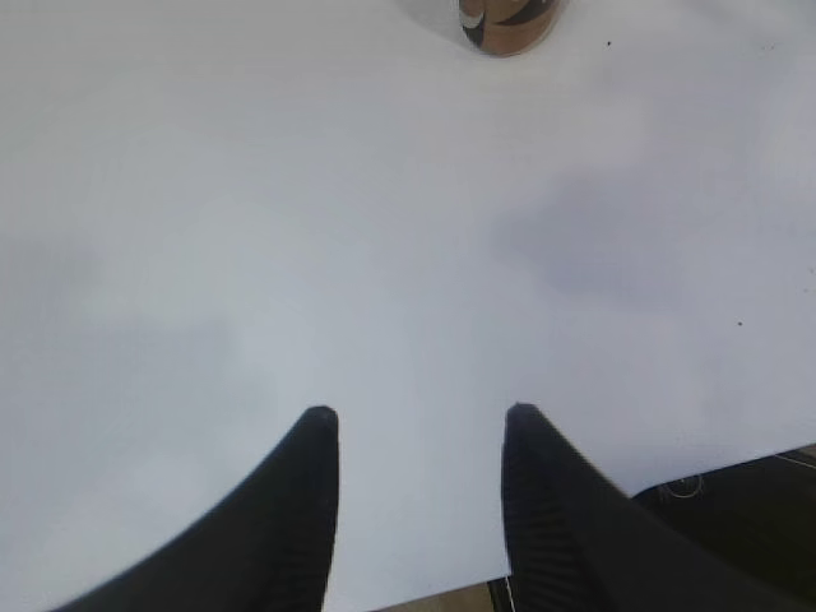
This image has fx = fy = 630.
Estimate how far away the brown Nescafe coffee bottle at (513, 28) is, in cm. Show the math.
True size ≈ 4.9 cm
Endpoints: (463, 28), (548, 28)
Size in the image = 548 - 463 = 85 px
Depth = focal length × true size / size in the image = 630 × 4.9 / 85 = 36.3 cm
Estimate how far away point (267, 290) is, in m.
0.368
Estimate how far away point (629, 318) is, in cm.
35.1
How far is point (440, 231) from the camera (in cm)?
36.7
